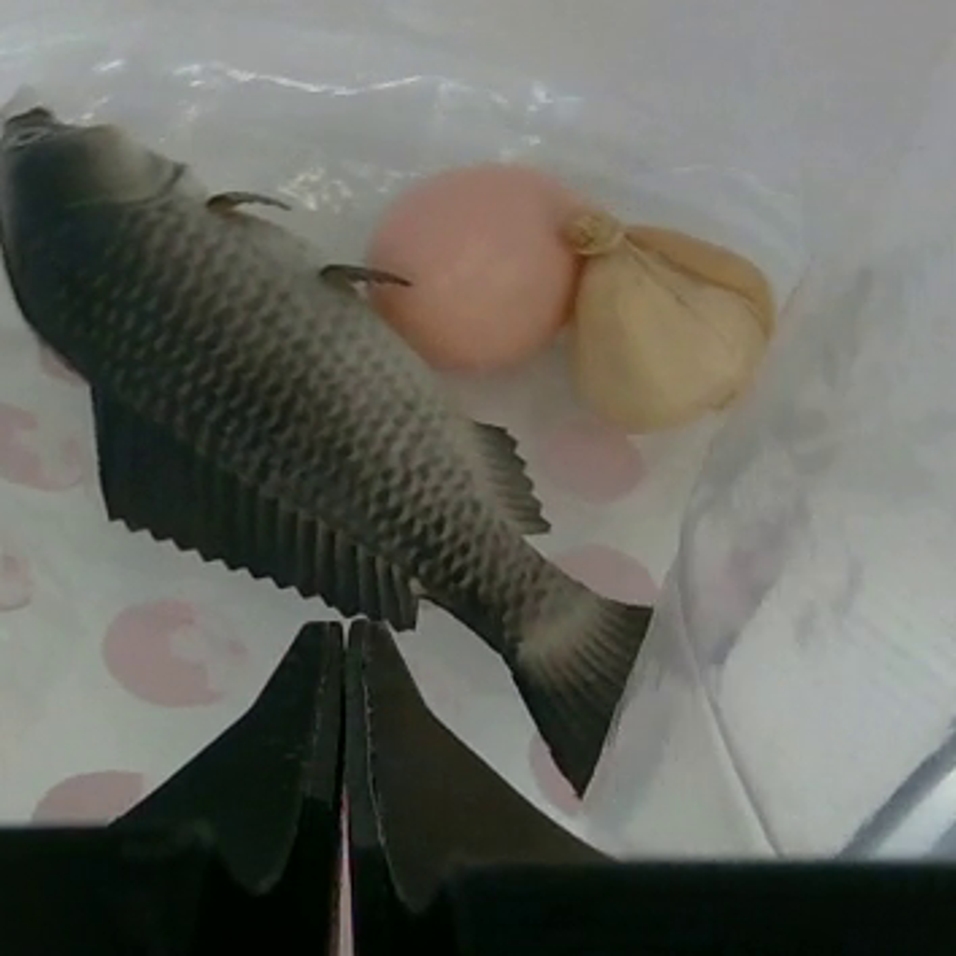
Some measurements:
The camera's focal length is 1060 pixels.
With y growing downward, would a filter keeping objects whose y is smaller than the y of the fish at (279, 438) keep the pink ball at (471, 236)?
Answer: Yes.
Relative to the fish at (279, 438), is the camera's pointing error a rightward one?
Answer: Yes.
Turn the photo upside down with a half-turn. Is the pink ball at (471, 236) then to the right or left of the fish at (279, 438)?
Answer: Left.
